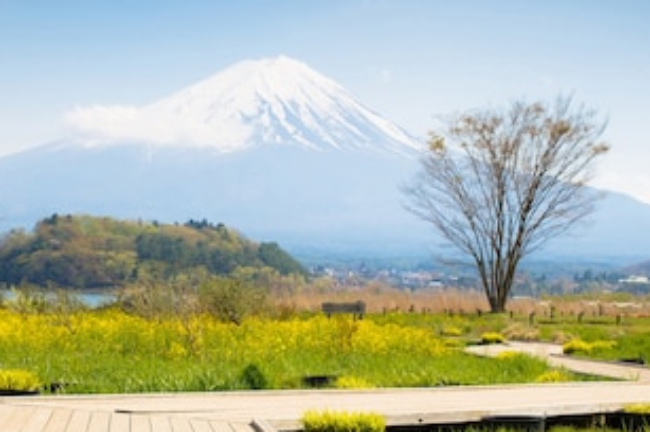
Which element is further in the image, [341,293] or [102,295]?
[341,293]

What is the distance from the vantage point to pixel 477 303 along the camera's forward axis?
97.7 feet

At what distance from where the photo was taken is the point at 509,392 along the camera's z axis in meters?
8.82

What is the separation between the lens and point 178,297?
13798 millimetres

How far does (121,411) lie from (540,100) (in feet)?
91.3

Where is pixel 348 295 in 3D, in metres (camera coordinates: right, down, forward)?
(0.62, 2.16, 28.04)

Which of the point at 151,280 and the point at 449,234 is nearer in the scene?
the point at 151,280

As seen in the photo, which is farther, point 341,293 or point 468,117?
point 468,117

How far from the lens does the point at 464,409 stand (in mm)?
7307

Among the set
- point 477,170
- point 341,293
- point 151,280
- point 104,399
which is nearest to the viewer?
point 104,399

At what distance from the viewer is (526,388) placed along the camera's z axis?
9.22 metres

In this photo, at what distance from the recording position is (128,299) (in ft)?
53.0

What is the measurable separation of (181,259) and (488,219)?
33.1 feet

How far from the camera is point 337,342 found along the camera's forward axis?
1240 cm

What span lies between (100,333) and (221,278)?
3810 millimetres

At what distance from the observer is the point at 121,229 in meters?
38.2

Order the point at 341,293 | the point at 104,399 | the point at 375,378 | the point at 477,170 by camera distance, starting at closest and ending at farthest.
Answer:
the point at 104,399, the point at 375,378, the point at 341,293, the point at 477,170

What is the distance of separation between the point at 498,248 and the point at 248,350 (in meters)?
21.3

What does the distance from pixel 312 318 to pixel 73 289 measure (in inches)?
143

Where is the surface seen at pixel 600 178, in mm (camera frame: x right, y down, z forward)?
(8428, -1101, 32723)

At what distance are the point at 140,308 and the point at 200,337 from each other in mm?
3304

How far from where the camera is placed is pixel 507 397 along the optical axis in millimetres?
8427

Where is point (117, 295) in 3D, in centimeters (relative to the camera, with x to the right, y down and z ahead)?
(-348, 133, 1710)
